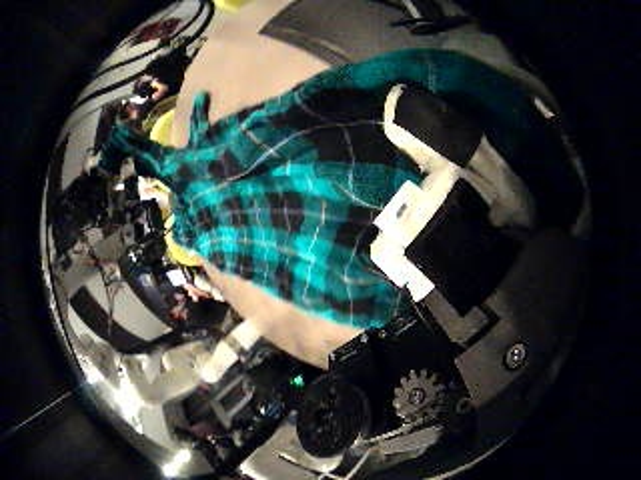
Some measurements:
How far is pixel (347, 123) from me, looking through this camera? 0.101 m.
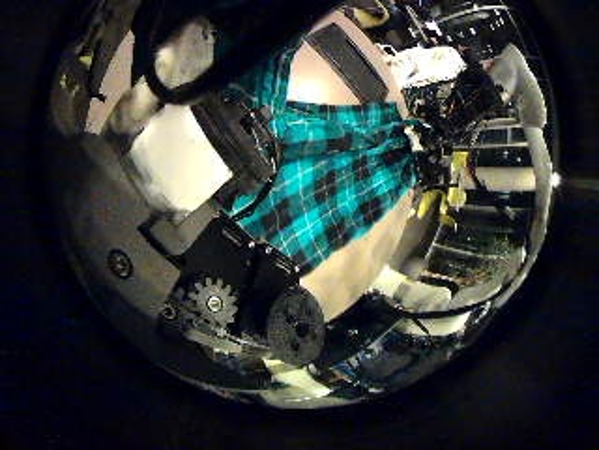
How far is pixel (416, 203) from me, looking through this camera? 1.911 m.
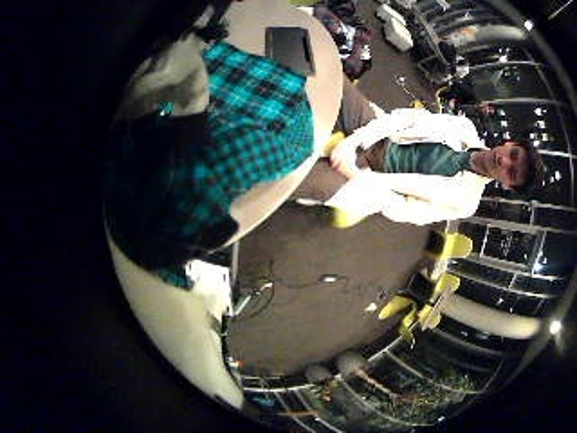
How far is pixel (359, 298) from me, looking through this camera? 1.443 m.
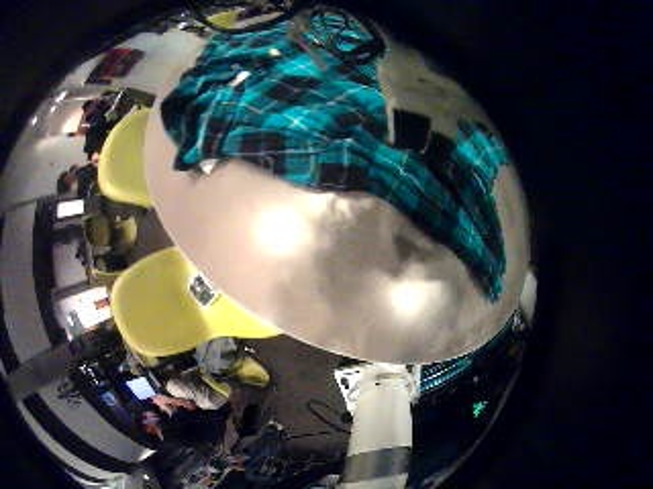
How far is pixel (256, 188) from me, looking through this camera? 0.135 m.
